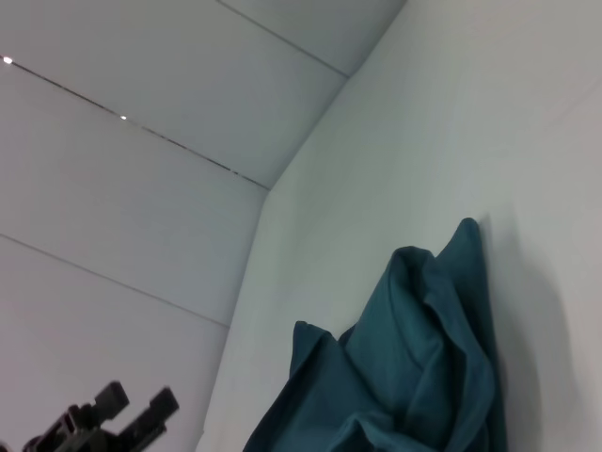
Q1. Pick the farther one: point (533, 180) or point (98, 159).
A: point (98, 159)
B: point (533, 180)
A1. A: point (98, 159)

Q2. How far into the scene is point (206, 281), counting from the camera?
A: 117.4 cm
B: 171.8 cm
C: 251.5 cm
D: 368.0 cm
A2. A: 117.4 cm

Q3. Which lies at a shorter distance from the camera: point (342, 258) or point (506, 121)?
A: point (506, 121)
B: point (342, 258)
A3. A: point (506, 121)

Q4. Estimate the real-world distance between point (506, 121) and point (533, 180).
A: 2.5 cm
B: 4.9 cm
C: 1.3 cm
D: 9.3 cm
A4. D: 9.3 cm

